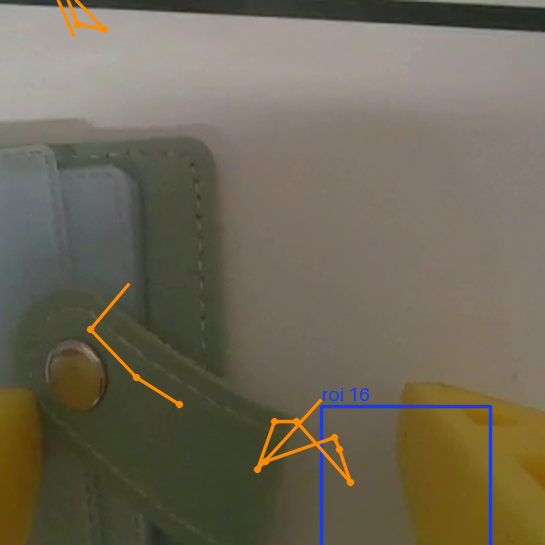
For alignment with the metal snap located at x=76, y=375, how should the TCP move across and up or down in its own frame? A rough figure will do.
Left by 0.02 m; up by 0.00 m.
